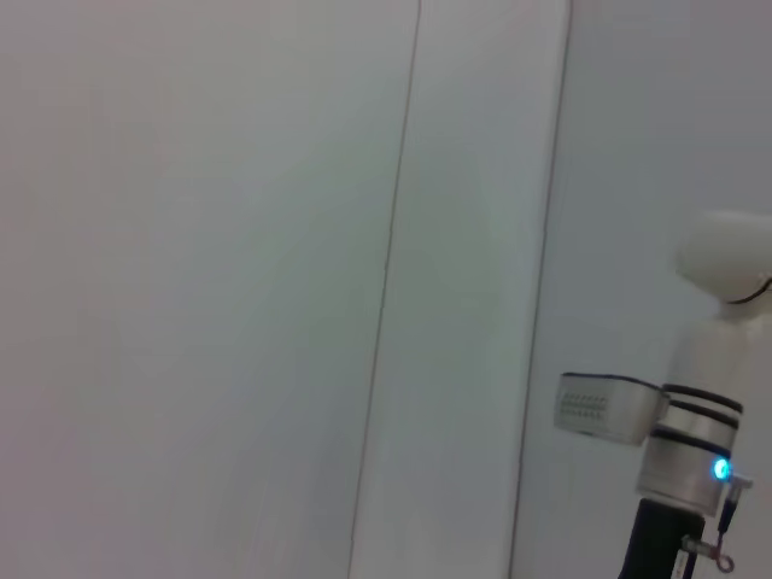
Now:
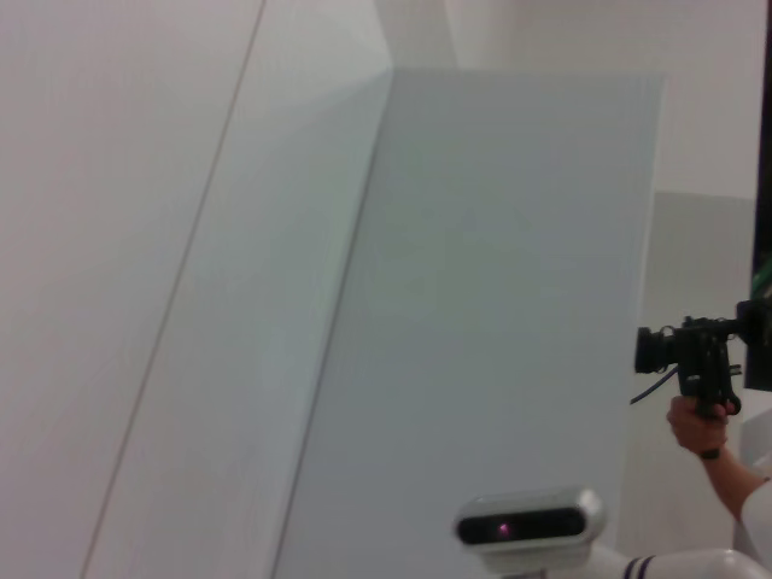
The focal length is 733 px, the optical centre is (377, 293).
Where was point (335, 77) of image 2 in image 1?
out of view
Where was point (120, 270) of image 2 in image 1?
[354, 141]
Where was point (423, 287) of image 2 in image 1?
[643, 110]
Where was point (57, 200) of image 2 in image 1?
[297, 89]
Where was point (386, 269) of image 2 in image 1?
[601, 99]
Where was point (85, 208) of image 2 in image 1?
[318, 92]
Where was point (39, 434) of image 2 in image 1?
[318, 282]
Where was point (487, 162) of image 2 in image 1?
out of view
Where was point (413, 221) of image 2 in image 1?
[625, 42]
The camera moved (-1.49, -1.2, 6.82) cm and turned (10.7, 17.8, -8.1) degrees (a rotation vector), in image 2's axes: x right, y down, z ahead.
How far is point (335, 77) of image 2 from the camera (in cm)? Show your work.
Same point in image 1: out of view, so can't triangulate
Depth by eye ≈ 91.7 cm
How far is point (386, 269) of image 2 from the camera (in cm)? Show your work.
Same point in image 1: (601, 99)
Lens distortion: small
Corrected for the turn = (601, 99) rotated by (-10.7, -17.8, 8.1) degrees = (378, 262)
Parallax in x = 378 − 386 = -8 px, too small to triangulate
Depth by eye ≈ 101.0 cm
